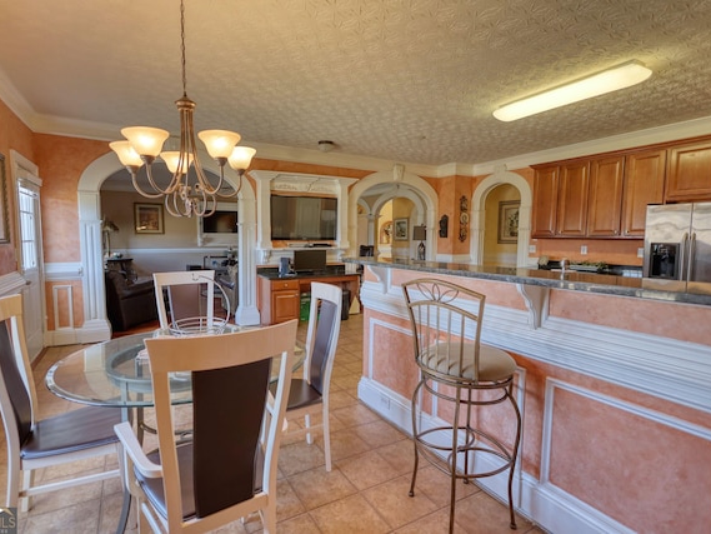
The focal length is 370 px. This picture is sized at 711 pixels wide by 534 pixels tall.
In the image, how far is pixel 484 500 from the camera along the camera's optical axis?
187 cm

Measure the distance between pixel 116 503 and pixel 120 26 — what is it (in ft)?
8.61

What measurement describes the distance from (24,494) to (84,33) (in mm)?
2507

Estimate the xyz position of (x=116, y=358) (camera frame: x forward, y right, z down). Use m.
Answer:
(1.86, -1.25, 0.48)

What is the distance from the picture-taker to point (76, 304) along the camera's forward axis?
4133 millimetres

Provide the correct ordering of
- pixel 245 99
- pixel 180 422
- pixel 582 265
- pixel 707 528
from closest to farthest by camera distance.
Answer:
1. pixel 707 528
2. pixel 180 422
3. pixel 245 99
4. pixel 582 265

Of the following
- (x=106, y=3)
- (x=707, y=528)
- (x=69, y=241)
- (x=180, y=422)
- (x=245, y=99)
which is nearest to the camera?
(x=707, y=528)

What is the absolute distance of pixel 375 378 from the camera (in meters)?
2.79

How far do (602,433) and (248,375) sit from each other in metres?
1.40

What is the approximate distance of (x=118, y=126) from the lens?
4.10 meters

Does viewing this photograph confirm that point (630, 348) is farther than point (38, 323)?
No

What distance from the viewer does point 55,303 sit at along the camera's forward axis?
13.2 feet

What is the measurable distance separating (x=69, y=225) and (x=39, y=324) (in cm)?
113

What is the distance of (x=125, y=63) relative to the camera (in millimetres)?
2556

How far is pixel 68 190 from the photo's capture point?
13.1 ft

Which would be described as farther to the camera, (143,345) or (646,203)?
(646,203)

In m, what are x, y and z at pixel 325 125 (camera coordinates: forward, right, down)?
(4.11, -0.35, -1.59)

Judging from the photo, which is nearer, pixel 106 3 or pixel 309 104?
pixel 106 3

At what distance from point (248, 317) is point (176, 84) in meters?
3.10

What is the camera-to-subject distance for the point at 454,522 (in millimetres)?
1698

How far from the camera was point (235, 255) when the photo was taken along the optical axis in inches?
335

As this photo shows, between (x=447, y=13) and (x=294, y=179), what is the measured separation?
353cm

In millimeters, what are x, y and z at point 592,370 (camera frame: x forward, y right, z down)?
(1504, 935, 410)
